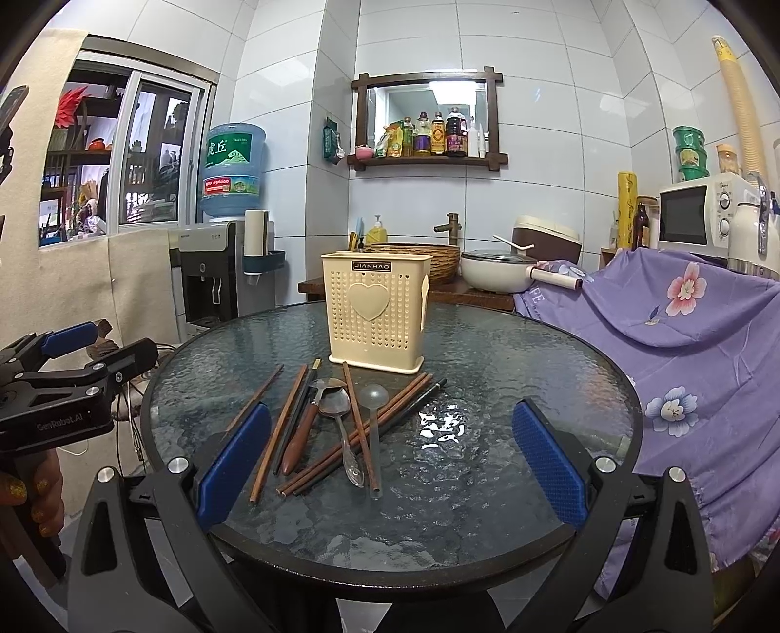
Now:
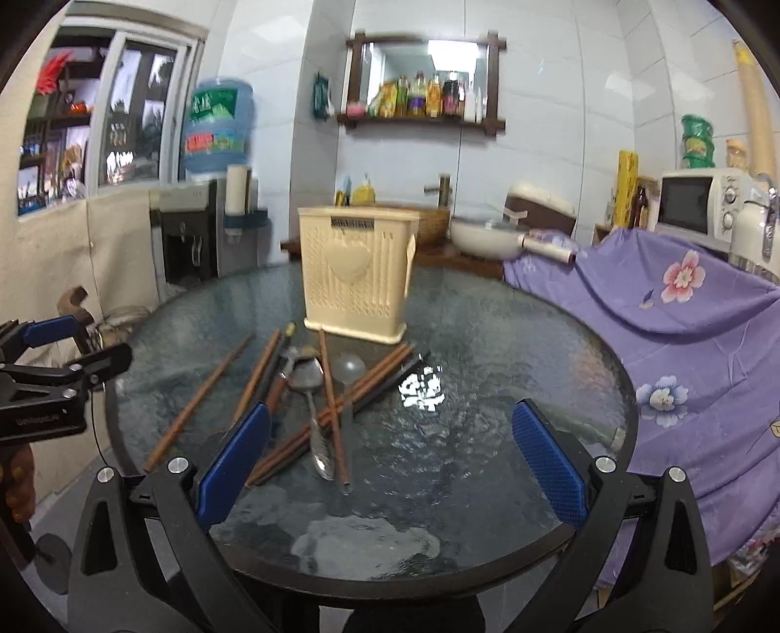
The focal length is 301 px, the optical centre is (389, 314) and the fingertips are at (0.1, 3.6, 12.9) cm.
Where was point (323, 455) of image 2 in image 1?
[355, 467]
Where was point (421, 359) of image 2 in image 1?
[438, 387]
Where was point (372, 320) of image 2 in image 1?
[392, 353]
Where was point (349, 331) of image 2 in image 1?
[371, 364]
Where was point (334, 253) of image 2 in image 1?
[355, 293]
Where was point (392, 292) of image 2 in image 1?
[409, 327]
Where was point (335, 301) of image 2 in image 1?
[357, 337]
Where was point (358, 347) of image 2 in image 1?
[380, 378]
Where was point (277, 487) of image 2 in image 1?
[311, 496]
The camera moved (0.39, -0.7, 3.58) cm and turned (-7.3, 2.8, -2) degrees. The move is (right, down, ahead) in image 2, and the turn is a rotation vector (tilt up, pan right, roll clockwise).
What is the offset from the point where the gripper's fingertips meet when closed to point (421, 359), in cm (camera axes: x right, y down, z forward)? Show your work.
In image 1: (438, 387)
Lens distortion: too large to triangulate
Depth ≈ 34.7 cm
Right of the camera = (x - centre x) * depth / focal length = (421 - 389) * 34.7 / 301 = 3.7 cm
Down from the camera = (y - centre y) * depth / focal length = (359 - 314) * 34.7 / 301 = 5.2 cm
Offset = (right, down, depth) - fingertips = (3.7, 5.2, 34.7) - (0.1, 3.6, 12.9) = (3.6, 1.6, 21.8) cm
Between the fingers? no
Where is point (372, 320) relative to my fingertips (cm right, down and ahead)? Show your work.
In image 1: (392, 353)
Lens distortion: small
Corrected for the turn = (392, 353) rotated by (7.3, -2.8, 2) degrees = (377, 314)
Shift in y = 314 - 320 = -6 px, too small to triangulate
Depth ≈ 37.7 cm
Right of the camera = (x - centre x) * depth / focal length = (372 - 389) * 37.7 / 301 = -2.1 cm
Down from the camera = (y - centre y) * depth / focal length = (320 - 314) * 37.7 / 301 = 0.8 cm
Offset = (right, down, depth) - fingertips = (-2.1, 0.8, 37.7) - (0.1, 3.6, 12.9) = (-2.2, -2.8, 24.8) cm
Between the fingers? no
